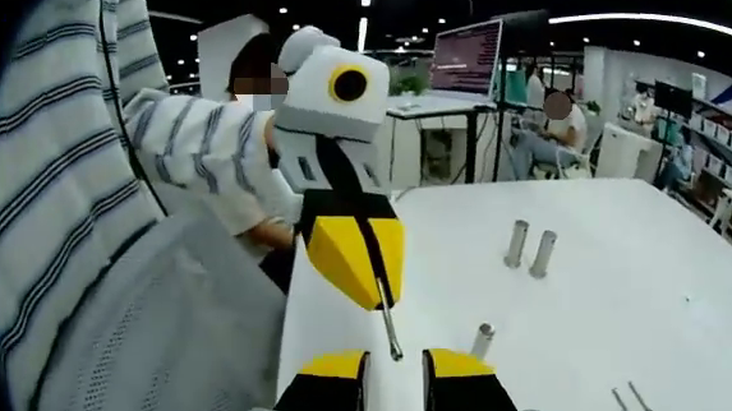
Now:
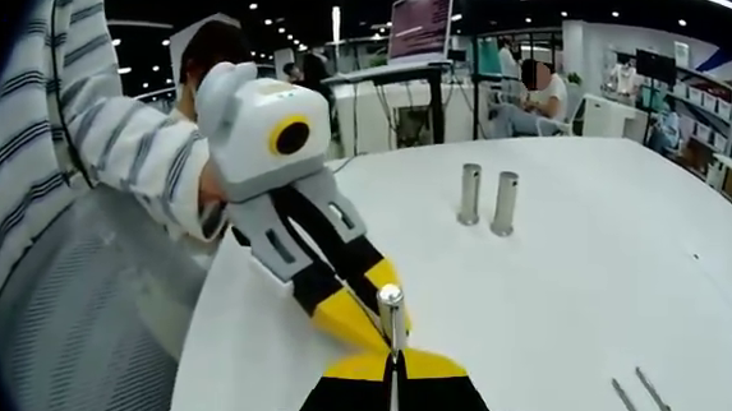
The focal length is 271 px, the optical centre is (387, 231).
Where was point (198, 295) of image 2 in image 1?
[281, 315]
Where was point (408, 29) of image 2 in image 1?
[451, 64]
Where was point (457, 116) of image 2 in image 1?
[485, 145]
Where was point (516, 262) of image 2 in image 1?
[549, 301]
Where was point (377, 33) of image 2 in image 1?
[401, 46]
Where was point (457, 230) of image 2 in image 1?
[502, 271]
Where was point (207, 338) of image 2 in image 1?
[305, 357]
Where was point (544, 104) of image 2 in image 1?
[564, 134]
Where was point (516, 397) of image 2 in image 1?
[550, 396]
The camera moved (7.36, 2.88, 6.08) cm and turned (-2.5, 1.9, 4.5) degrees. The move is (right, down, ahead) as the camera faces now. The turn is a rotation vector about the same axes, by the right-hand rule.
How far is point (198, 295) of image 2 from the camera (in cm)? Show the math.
Same point in image 1: (281, 315)
Lens distortion: too large to triangulate
Estimated depth ~ 23.4 cm
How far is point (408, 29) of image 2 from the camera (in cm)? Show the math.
Same point in image 1: (451, 64)
Lens distortion: too large to triangulate
Estimated depth ~ 63.0 cm
